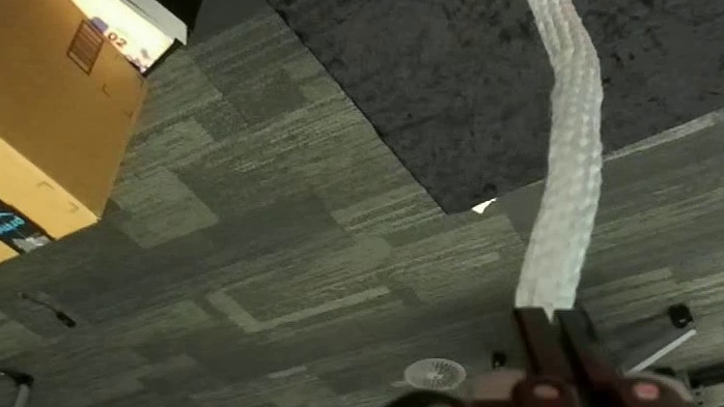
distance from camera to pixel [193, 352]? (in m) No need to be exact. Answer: ~2.48 m.
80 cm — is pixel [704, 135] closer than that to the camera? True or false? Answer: False.
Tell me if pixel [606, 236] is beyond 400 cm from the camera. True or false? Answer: False.
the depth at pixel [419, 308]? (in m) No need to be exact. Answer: ~2.23 m.
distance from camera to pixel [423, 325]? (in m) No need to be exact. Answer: ~2.29 m.
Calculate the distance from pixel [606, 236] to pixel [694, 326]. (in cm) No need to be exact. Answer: ~51 cm.
